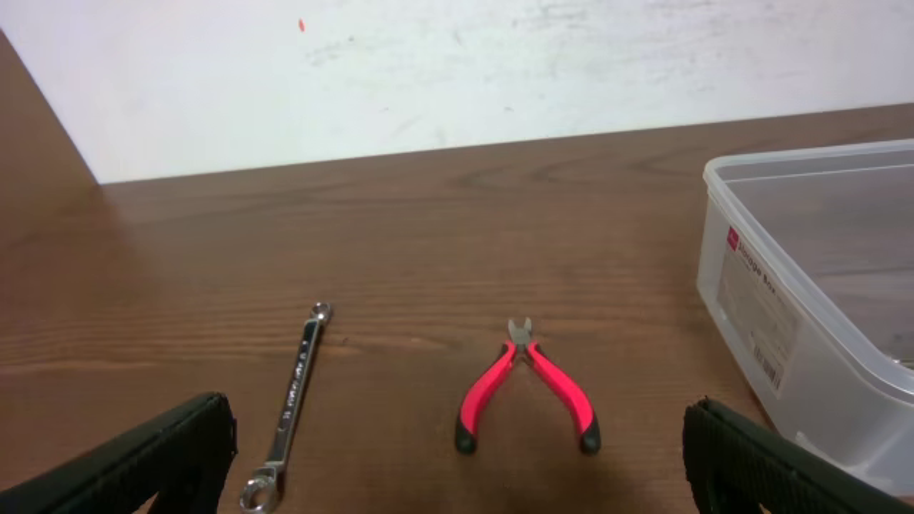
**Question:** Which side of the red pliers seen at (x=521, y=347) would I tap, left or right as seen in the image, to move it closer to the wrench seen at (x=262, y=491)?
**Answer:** right

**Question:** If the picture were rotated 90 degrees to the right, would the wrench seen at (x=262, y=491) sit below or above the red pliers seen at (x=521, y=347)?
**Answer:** above

